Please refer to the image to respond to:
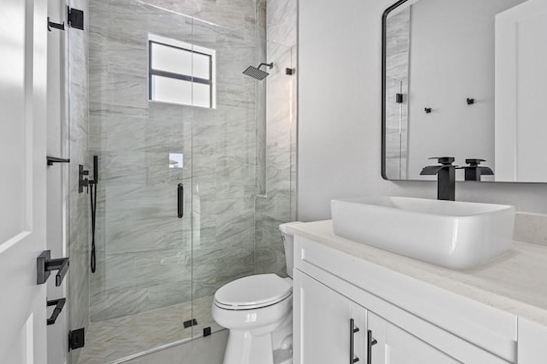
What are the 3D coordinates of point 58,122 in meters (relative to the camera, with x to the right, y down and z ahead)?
(-1.06, -0.30, 1.42)

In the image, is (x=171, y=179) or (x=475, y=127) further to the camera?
(x=171, y=179)

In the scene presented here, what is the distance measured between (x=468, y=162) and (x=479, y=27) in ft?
1.67

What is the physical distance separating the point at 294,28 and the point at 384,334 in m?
2.10

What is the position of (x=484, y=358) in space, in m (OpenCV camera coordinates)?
(0.43, 0.36, 0.58)

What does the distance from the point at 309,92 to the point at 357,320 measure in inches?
59.8

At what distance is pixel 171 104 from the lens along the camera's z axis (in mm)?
2066

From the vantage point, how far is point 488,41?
997mm

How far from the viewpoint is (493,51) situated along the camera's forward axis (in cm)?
98

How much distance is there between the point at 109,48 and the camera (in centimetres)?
191

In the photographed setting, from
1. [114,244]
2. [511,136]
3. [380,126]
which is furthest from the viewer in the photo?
[114,244]

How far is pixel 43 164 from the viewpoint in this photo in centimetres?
75

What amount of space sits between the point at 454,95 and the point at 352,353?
102 centimetres

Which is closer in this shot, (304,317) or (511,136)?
(511,136)

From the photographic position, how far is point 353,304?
904 millimetres

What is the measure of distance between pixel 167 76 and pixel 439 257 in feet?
6.70

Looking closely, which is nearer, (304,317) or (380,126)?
(304,317)

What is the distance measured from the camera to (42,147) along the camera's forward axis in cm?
73

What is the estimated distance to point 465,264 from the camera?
659 millimetres

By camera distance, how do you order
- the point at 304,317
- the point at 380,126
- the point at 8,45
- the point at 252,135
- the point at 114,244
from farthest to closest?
the point at 252,135, the point at 114,244, the point at 380,126, the point at 304,317, the point at 8,45

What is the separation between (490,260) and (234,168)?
1851mm

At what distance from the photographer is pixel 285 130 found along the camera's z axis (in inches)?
88.3

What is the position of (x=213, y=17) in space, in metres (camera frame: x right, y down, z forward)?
(-0.56, -1.54, 2.64)
